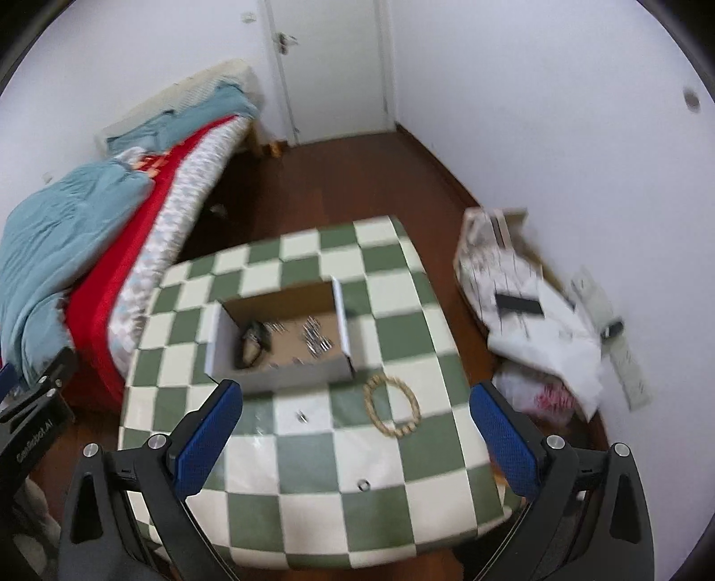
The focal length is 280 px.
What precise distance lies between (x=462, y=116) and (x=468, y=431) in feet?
4.427

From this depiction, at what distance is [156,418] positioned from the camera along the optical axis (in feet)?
1.065

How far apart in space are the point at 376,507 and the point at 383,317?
10.37 inches

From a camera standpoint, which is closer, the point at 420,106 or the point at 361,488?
the point at 361,488

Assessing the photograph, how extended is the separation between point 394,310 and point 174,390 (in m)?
0.374

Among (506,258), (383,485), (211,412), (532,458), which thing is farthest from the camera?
(506,258)

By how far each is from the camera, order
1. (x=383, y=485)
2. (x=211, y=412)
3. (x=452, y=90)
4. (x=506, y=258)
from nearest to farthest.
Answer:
(x=211, y=412), (x=383, y=485), (x=506, y=258), (x=452, y=90)

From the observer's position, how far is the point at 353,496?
0.260m

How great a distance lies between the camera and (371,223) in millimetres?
542

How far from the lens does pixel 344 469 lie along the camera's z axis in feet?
0.922

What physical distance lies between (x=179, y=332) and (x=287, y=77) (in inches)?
82.61

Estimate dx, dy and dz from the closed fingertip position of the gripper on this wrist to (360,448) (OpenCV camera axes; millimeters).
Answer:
(5, 136, 166)

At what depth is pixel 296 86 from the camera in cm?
160.1

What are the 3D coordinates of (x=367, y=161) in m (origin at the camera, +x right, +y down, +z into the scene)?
(0.075, -0.959, 1.682)

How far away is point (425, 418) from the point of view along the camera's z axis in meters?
0.310

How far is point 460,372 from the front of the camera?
0.341 metres

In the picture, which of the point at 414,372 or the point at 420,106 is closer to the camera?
the point at 414,372

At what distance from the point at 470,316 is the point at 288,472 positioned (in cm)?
80.0

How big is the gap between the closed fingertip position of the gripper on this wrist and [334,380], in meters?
0.228

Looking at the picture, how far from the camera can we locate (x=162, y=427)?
1.037 ft

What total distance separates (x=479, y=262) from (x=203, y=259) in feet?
2.420

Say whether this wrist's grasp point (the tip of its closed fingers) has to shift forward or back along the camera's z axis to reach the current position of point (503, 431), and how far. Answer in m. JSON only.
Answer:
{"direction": "back", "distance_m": 0.052}

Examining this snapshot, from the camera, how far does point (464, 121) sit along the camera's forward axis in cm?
103.0

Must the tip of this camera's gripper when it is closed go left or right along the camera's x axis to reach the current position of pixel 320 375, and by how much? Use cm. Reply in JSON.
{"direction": "left", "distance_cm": 4.4}

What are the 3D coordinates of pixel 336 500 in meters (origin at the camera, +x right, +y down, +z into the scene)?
(-0.022, 0.227, 0.258)

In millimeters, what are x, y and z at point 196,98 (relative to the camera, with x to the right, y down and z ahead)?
(-1211, -1555, 1384)

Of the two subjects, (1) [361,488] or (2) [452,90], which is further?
(2) [452,90]
